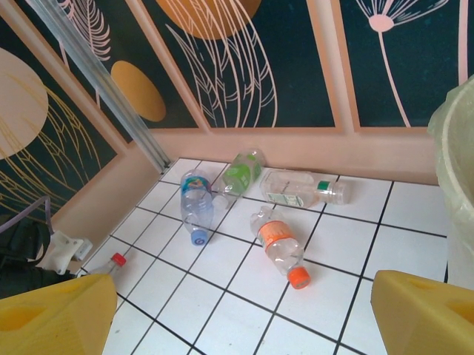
In the plane normal to the approach direction, the tool must move to align with the bin near (455,186) by 109 mm right and 4 mm up.
Projected onto the approach axis, the distance from the fingertips to the orange-capped near (280,248) comes to 299 mm.
For alignment with the orange-capped near (280,248), the direction of travel is right.
Measured along the approach axis, the fingertips are short of the bin near (455,186) by 63 mm.
